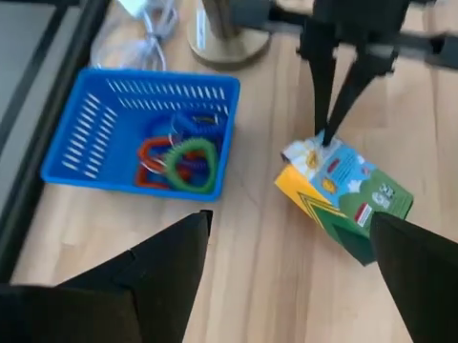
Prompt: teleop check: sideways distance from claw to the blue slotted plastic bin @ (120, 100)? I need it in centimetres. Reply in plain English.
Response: 16.0 centimeters to the left, roughly.

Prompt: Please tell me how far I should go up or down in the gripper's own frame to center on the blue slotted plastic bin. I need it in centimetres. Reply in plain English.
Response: Just 1.8 centimeters up.

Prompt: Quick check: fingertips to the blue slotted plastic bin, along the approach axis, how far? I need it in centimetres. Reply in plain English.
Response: 23.0 centimeters ahead.

